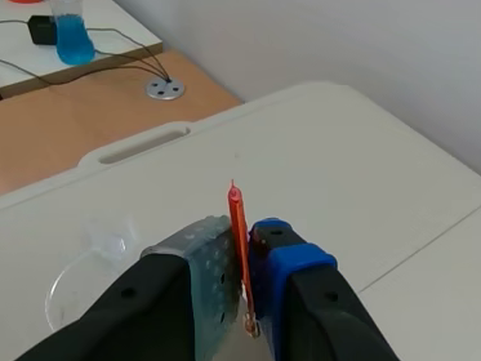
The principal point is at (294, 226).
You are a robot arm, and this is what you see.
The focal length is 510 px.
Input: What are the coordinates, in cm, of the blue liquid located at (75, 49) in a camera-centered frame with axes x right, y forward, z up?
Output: [-42.6, 97.8, 34.6]
